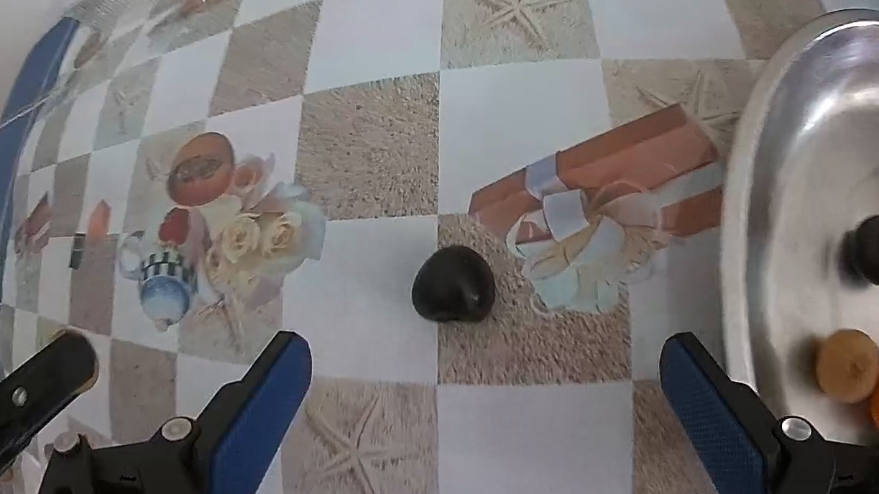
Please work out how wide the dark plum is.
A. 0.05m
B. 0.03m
B
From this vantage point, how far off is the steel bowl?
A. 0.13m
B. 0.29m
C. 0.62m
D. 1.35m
A
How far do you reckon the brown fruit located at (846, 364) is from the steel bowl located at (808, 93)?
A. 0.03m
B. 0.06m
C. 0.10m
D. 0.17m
C
